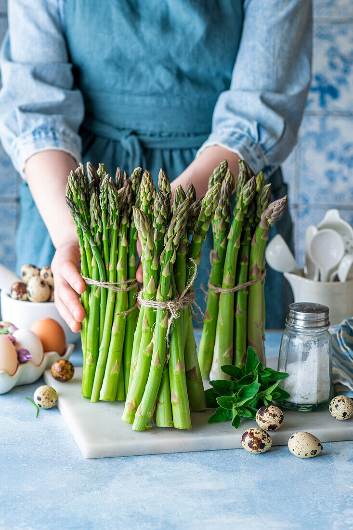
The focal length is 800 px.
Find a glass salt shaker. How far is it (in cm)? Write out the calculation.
Location: (307, 357)
Edges: (306, 302), (307, 410)
Size in pixels = sqrt((307 - 306)^2 + (410 - 302)^2) = 108 px
Actual size: about 11.2 cm
Distance from the camera = focal length * actual size / size in pixels = 800 * 11.2 / 108 = 83.0 cm
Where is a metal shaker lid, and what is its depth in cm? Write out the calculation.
Location: (307, 315)
Edges: (286, 314), (328, 317)
Size in pixels = sqrt((328 - 286)^2 + (317 - 314)^2) = 42 px
Actual size: about 4.3 cm
Distance from the camera = focal length * actual size / size in pixels = 800 * 4.3 / 42 = 81.9 cm
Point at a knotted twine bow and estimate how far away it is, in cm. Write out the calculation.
Location: (176, 305)
Edges: (166, 338), (196, 263)
Size in pixels = sqrt((196 - 166)^2 + (338 - 263)^2) = 81 px
Actual size: about 8.0 cm
Distance from the camera = focal length * actual size / size in pixels = 800 * 8.0 / 81 = 79.0 cm
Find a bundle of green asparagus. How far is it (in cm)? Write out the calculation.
Location: (167, 305)
Edges: (161, 426), (164, 174)
Size in pixels = sqrt((164 - 161)^2 + (426 - 174)^2) = 252 px
Actual size: about 25.1 cm
Distance from the camera = focal length * actual size / size in pixels = 800 * 25.1 / 252 = 79.7 cm
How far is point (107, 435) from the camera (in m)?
0.781
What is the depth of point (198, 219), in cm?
79.5
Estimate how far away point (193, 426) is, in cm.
80.3
